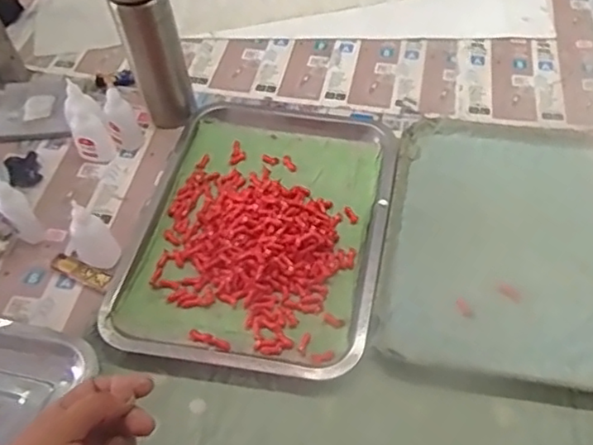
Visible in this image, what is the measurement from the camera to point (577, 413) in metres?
0.55

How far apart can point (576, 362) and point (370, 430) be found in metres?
0.21

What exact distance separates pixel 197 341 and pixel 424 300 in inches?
9.18

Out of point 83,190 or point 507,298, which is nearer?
point 507,298

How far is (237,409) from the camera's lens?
58.0cm

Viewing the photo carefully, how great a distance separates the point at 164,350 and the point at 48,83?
0.47 m

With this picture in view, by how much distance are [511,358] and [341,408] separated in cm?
17.2

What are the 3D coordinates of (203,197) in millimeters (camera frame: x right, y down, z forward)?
(-108, -29, 745)

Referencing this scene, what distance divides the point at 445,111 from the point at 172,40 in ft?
1.17

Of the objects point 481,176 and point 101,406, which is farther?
point 481,176

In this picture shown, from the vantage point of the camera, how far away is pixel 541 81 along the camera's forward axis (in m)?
0.85

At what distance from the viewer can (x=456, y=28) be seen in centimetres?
93.7

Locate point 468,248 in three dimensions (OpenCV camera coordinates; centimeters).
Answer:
(19.2, 2.9, 68.0)

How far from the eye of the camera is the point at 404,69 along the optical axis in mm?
888

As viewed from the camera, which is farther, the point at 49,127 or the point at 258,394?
the point at 49,127

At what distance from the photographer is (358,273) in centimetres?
65.8

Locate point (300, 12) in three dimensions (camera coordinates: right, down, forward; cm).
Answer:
(0.8, -33.0, 98.8)

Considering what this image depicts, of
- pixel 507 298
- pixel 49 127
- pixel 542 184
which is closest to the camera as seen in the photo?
pixel 507 298

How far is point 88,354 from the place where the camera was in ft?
2.05

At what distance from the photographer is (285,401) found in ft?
1.91

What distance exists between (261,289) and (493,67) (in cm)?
48.3

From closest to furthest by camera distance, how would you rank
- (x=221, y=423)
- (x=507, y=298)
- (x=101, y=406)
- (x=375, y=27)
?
(x=101, y=406)
(x=221, y=423)
(x=507, y=298)
(x=375, y=27)

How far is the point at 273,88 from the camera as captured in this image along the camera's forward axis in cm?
87.6
